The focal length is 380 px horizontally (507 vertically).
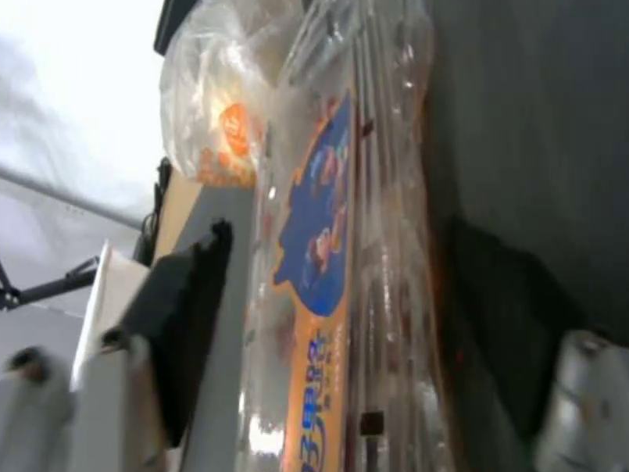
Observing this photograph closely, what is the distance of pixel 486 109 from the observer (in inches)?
5.40

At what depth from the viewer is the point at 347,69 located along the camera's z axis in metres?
0.157

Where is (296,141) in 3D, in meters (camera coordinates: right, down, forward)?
(-0.008, -0.033, 0.176)

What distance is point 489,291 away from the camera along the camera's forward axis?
3.85 inches

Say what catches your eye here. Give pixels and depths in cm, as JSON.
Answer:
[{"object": "tray", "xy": [337, 280], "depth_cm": 12.5}]

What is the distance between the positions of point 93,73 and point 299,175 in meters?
0.673

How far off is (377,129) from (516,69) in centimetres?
4.9

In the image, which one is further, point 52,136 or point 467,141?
point 52,136

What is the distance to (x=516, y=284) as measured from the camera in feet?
0.296

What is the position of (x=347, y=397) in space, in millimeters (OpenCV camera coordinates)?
(10, 35, 110)

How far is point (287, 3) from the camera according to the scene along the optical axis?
251mm

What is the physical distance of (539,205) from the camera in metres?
0.113

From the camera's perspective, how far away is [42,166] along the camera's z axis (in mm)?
812

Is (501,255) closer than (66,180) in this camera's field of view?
Yes

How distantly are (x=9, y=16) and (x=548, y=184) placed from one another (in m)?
0.782

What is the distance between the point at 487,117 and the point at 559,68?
2.4cm

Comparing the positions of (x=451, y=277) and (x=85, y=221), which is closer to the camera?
(x=451, y=277)

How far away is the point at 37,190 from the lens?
85.4 cm
